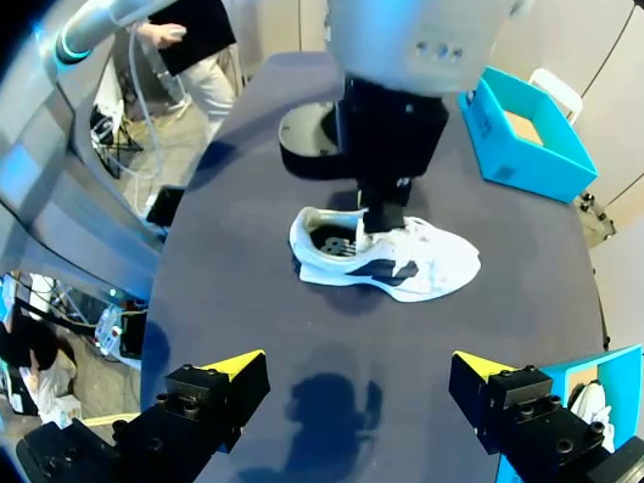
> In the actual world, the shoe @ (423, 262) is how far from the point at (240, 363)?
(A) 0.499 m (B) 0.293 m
B
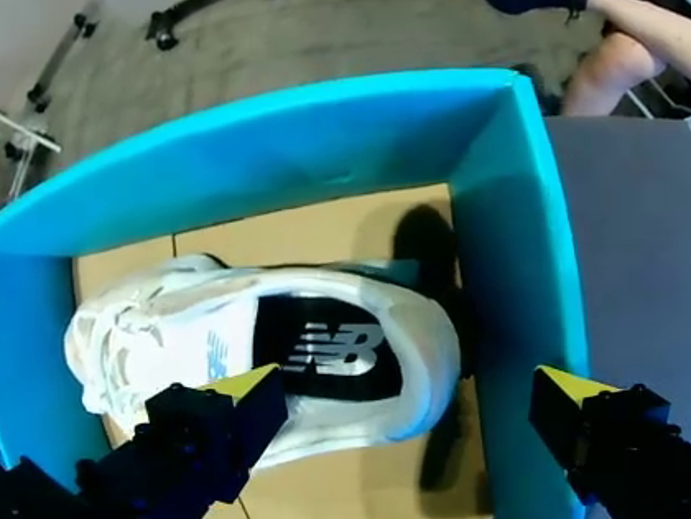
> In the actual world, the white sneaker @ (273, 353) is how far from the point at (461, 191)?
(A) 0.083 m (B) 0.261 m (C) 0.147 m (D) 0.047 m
C
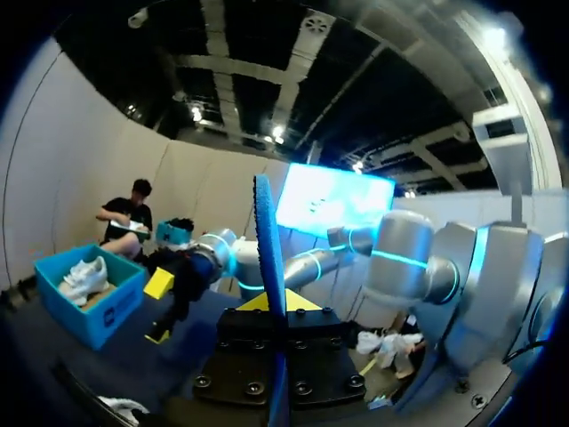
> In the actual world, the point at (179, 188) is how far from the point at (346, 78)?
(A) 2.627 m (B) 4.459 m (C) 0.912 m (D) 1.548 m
B
